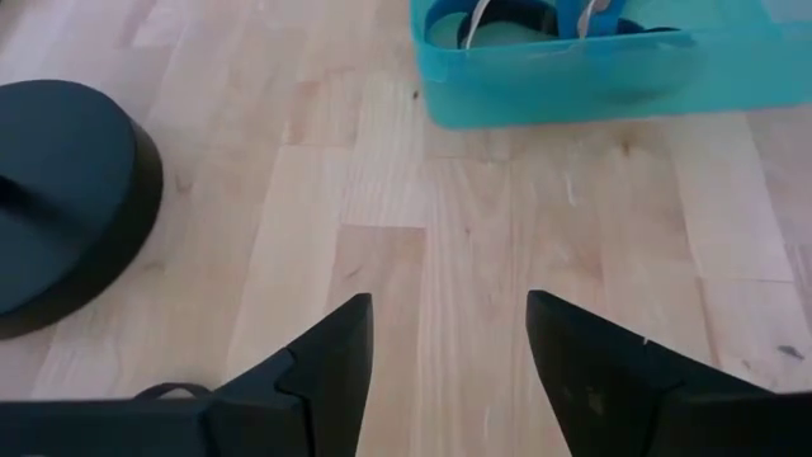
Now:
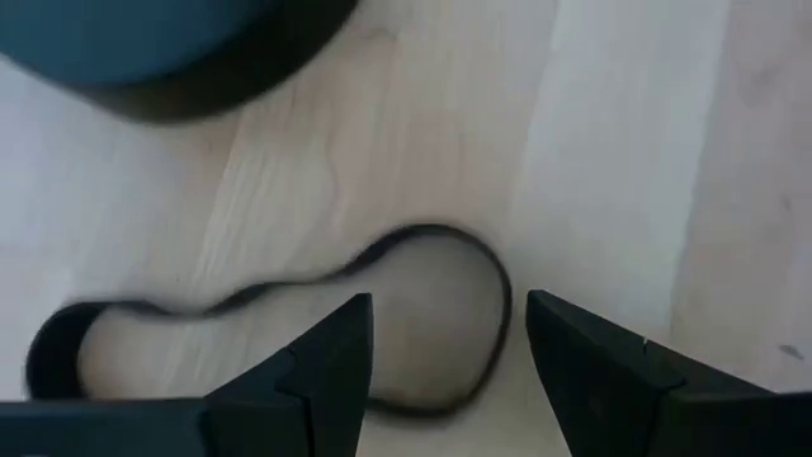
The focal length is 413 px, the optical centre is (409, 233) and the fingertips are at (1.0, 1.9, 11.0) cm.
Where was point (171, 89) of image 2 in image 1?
[14, 319]
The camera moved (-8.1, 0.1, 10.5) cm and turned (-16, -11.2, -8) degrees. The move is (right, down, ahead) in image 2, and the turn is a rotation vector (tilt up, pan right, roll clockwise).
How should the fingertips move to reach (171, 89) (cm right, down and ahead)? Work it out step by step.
Same point in image 1: (14, 319)
Lens distortion: small
Without the rotation = (14, 319) rotated by (16, 11.2, 8) degrees = (146, 156)
Parallax in y = 156 - 89 = 67 px
Pixels from centre = 156 - 233 = -77 px
Depth = (focal length · move down - pixels from centre · move ahead) / parallax = (413 · 0.1 - (-77) · 10.5) / 67 = (41.3 - (-808.5)) / 67 = 849.8 / 67 = 12.7 cm
Right of the camera = (x - centre x) · depth / focal length = (171 - 409) · 12.7 / 413 = -7.3 cm
Down from the camera = (y - centre y) · depth / focal length = (89 - 233) · 12.7 / 413 = -4.4 cm
From the fingertips = (right, down, depth) - fingertips = (-7.3, -4.4, 12.7) - (1.0, 1.9, 11.0) = (-8.3, -6.3, 1.7) cm
Would the fingertips close on that exact spot? no
